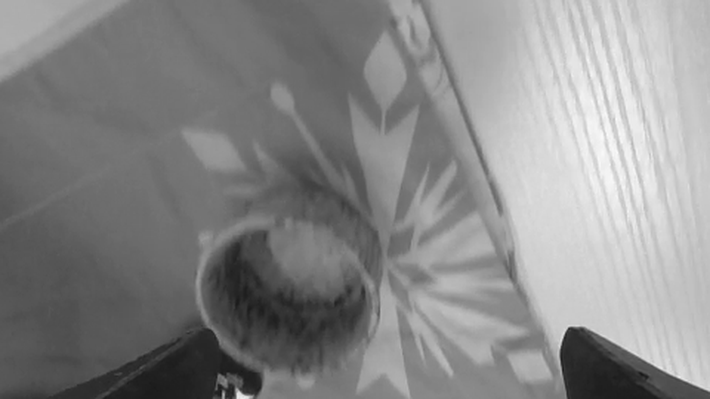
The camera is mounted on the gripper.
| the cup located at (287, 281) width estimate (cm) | 7.0 |
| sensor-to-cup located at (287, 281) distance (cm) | 25.7 |
